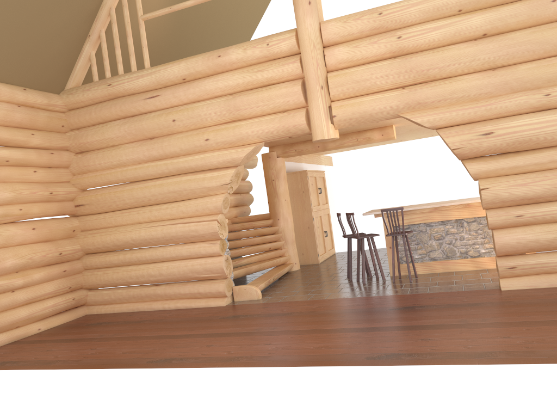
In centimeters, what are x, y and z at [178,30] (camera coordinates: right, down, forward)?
(-239, -427, 1156)

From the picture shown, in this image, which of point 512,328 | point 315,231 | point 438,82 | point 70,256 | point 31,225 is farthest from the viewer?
point 315,231

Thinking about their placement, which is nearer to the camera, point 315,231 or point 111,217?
point 111,217

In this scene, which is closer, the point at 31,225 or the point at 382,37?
the point at 382,37

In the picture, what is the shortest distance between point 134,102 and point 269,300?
4.43 m

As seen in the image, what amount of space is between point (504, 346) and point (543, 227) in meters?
2.82

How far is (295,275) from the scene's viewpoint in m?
10.9

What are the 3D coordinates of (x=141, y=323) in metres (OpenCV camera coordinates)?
(-2.29, 1.91, 8.08)

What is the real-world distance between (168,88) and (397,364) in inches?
252

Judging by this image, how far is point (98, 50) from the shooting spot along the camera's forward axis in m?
9.81

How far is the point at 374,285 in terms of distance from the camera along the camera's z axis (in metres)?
8.55

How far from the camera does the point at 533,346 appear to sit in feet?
15.1

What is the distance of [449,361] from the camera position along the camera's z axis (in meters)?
4.53

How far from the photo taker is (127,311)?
9.23 m

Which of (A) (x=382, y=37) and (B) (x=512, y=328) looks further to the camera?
(A) (x=382, y=37)

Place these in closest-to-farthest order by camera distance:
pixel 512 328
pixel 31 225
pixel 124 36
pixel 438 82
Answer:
pixel 512 328 → pixel 438 82 → pixel 31 225 → pixel 124 36

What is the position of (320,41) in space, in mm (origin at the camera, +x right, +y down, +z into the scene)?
(668, -2694, 7745)

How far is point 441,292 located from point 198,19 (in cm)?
876

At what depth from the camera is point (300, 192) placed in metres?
12.3

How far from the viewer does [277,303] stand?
26.6ft

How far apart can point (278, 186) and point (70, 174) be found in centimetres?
460

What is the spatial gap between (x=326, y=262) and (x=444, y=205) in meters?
4.33

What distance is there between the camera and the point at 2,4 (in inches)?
299
